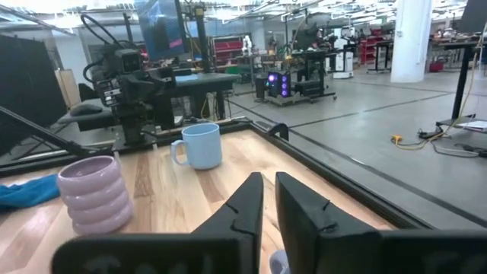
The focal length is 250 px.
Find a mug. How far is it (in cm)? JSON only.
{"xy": [202, 141], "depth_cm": 54.2}
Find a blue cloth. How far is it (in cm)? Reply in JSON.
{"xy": [29, 194], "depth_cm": 49.8}
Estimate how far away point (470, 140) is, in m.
2.828
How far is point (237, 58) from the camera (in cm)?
578.0
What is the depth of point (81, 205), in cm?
35.5
